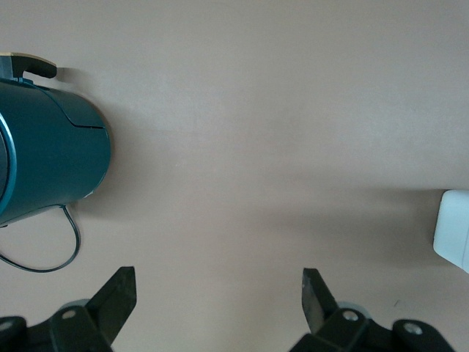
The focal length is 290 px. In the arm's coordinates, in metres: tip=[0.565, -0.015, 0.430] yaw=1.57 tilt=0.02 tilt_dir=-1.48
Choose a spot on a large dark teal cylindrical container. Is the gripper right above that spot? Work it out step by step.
Large dark teal cylindrical container: pixel (54, 138)
Going straight down, the gripper lands at: (235, 190)
Gap right in the image ≈ -0.259 m
Gap up in the image ≈ 0.104 m
Image right, in the arm's axes = (cos(yaw), sin(yaw)) = (cos(1.57), sin(1.57)) = (0.001, 1.000)
Image up, in the arm's axes = (-sin(yaw), cos(yaw)) = (-1.000, 0.001)
Move = gap right × image right + gap up × image up = -0.259 × (0.001, 1.000) + 0.104 × (-1.000, 0.001) = (-0.104, -0.259) m
Target = tip + move = (0.565, -0.015) + (-0.104, -0.259) = (0.461, -0.274) m
Length of the move = √((-0.104)² + (-0.259)²) = 0.279 m
Lined up (within 0.02 m)? 0.279 ≥ 0.02, so no
